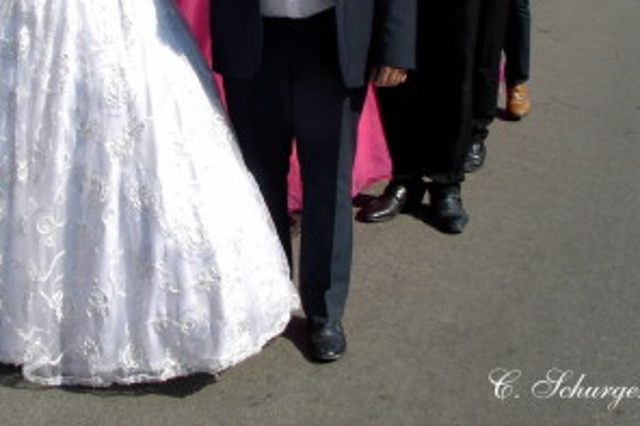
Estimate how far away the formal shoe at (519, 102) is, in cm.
643.9
